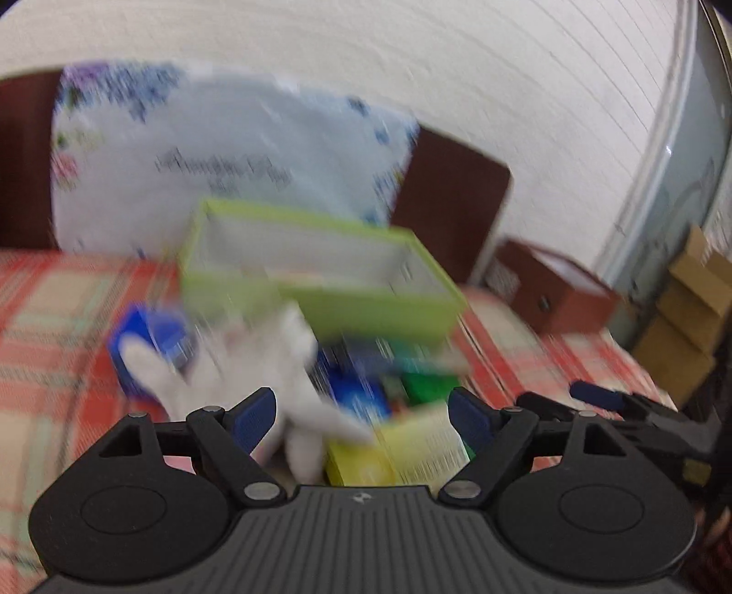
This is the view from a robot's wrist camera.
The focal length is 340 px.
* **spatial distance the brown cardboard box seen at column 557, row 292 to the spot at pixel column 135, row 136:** 65 cm
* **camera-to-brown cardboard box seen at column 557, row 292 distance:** 49 cm
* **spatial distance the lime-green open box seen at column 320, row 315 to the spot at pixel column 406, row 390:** 11 cm
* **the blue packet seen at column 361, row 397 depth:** 29 cm
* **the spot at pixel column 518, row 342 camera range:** 49 cm
